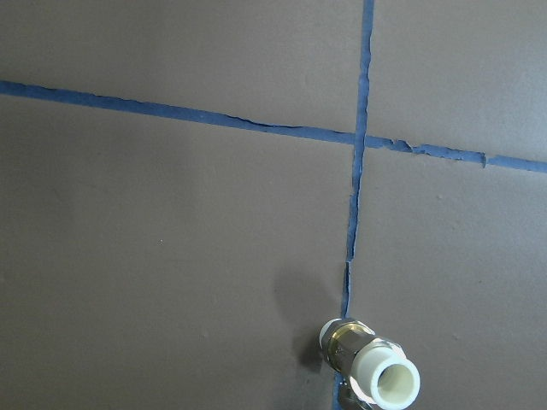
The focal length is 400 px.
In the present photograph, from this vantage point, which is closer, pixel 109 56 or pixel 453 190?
pixel 109 56

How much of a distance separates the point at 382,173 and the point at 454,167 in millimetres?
72

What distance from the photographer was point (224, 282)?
12.41 inches

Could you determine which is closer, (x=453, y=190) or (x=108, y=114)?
(x=108, y=114)

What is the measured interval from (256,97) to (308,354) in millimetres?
216

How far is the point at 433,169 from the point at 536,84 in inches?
5.69

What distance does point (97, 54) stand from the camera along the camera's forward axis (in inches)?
11.84

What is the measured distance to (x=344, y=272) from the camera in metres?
0.337

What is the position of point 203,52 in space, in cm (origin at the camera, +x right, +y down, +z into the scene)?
(-5.6, -12.4, 31.8)

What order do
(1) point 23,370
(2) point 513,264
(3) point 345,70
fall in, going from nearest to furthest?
1. (1) point 23,370
2. (3) point 345,70
3. (2) point 513,264

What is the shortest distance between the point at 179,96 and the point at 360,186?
0.167 metres

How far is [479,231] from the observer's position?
0.367 meters

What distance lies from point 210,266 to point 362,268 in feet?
0.423

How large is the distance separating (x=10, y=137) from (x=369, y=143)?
28.0 cm

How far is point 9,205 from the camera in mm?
284

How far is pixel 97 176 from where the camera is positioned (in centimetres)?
29.8

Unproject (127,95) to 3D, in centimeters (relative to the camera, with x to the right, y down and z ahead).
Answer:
(-11.2, -8.6, 30.5)

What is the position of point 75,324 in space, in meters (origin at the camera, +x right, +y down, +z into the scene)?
(-0.145, 0.086, 0.291)

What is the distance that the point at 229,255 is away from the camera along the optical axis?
0.317 meters

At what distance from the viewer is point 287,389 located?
0.322m

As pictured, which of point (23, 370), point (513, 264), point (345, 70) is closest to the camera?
point (23, 370)

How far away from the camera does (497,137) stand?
0.374 meters

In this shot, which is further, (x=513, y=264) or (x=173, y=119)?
(x=513, y=264)
